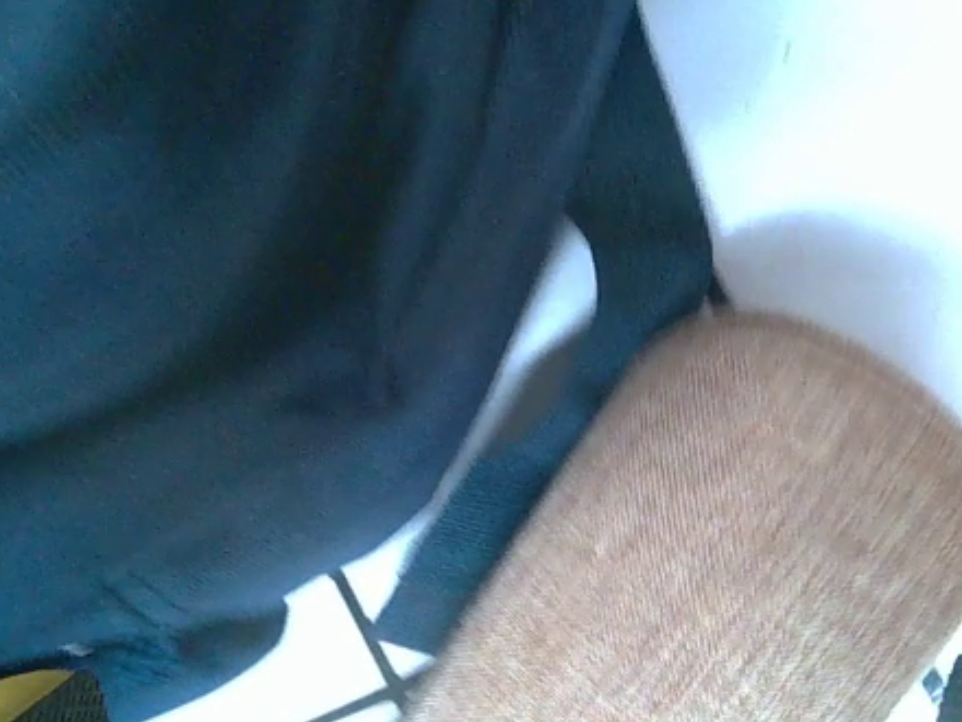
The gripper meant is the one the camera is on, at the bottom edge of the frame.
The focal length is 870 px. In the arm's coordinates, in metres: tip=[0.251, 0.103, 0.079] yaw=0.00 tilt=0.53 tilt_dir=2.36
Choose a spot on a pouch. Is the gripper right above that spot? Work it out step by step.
Pouch: at (722, 626)
Going straight down, the gripper lands at: (620, 599)
Offset right in the image ≈ 0.015 m
Offset up in the image ≈ -0.002 m
Image right, in the arm's axes = (cos(yaw), sin(yaw)) = (cos(0.00), sin(0.00)) = (1.000, 0.000)
Image up, in the arm's axes = (-sin(yaw), cos(yaw)) = (0.000, 1.000)
Move = offset right × image right + offset up × image up = 0.015 × (1.000, 0.000) + (-0.002) × (0.000, 1.000) = (0.015, -0.002) m
New position = tip + move = (0.251, 0.103) + (0.015, -0.002) = (0.266, 0.101) m
Length of the move = √(0.015² + (-0.002)²) = 0.015 m
Lined up (within 0.02 m)? 0.015 < 0.02, so yes
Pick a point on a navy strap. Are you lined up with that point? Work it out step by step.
Navy strap: at (646, 235)
Going straight down, the gripper lands at: (620, 599)
Offset right in the image ≈ -0.003 m
Offset up in the image ≈ 0.057 m
Image right, in the arm's axes = (cos(yaw), sin(yaw)) = (cos(0.00), sin(0.00)) = (1.000, 0.000)
Image up, in the arm's axes = (-sin(yaw), cos(yaw)) = (0.000, 1.000)
Move = offset right × image right + offset up × image up = -0.003 × (1.000, 0.000) + 0.057 × (0.000, 1.000) = (-0.003, 0.057) m
New position = tip + move = (0.251, 0.103) + (-0.003, 0.057) = (0.248, 0.160) m
Length of the move = √((-0.003)² + 0.057²) = 0.057 m
Lined up (within 0.02 m)? 0.057 ≥ 0.02, so no
